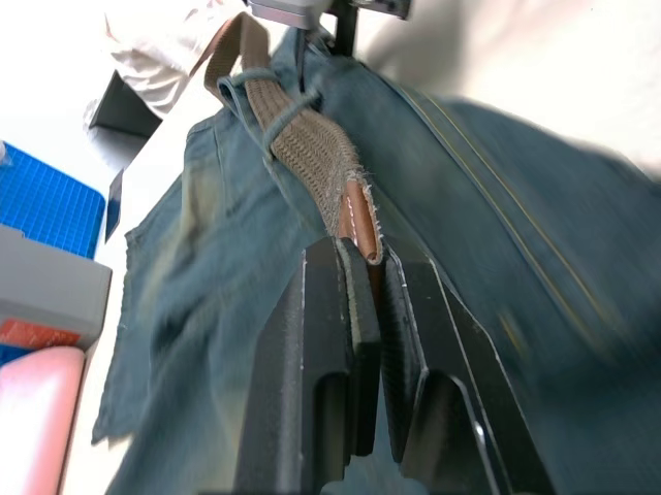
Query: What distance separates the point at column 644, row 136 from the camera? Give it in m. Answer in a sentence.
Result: The camera sees the point at column 644, row 136 at a depth of 0.151 m.
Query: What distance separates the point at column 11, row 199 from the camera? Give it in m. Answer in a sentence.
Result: The camera sees the point at column 11, row 199 at a depth of 0.590 m.
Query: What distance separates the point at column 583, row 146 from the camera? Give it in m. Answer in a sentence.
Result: The camera sees the point at column 583, row 146 at a depth of 0.164 m.
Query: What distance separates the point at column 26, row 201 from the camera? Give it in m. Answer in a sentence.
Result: The camera sees the point at column 26, row 201 at a depth of 0.607 m.
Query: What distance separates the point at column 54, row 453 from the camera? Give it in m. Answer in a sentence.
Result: The camera sees the point at column 54, row 453 at a depth of 0.402 m.
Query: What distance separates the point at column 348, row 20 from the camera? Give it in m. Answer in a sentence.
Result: The camera sees the point at column 348, row 20 at a depth of 0.255 m.
